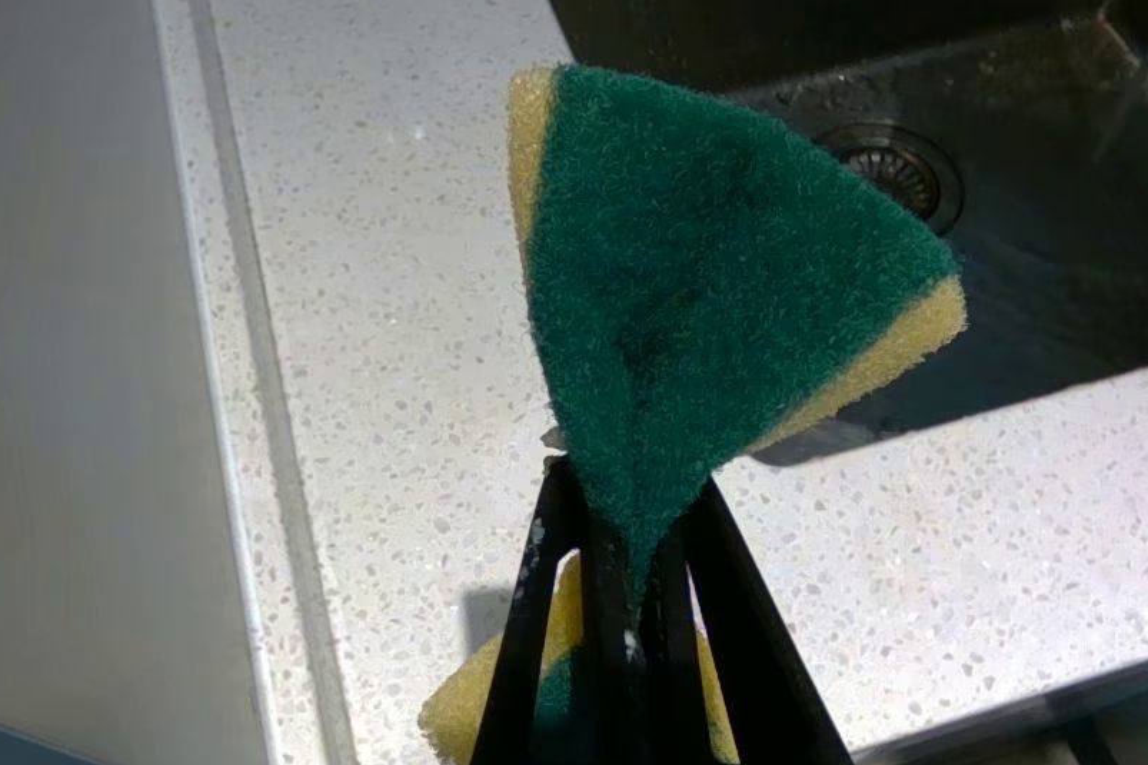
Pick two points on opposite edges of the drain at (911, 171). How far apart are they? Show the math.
Actual span ≈ 10.4 cm
Opposite edges: (848, 124), (959, 207)
Span in the image = √((959 - 848)² + (207 - 124)²) = 139 px
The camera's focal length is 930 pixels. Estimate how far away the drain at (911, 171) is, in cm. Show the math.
Depth = focal length × actual span / span in the image = 930 × 10.4 / 139 = 69.6 cm
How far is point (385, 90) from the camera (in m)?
0.424
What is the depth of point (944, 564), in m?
0.315
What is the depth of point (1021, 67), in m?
0.719
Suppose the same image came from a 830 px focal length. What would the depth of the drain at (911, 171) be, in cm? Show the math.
Depth = focal length × actual span / span in the image = 830 × 10.4 / 139 = 62.1 cm
